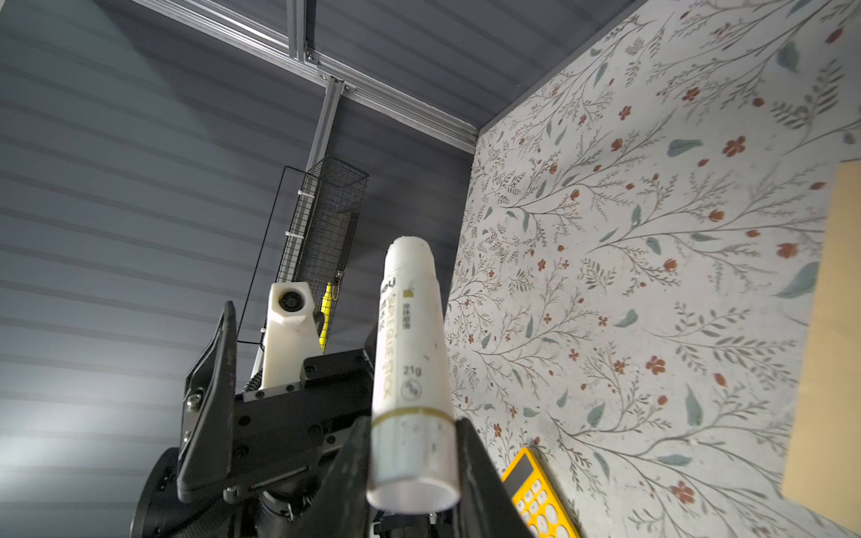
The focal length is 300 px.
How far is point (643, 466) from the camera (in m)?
0.281
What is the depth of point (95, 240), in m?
0.555
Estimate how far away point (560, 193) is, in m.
0.461
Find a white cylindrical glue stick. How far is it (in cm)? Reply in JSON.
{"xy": [414, 484], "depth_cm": 6.9}
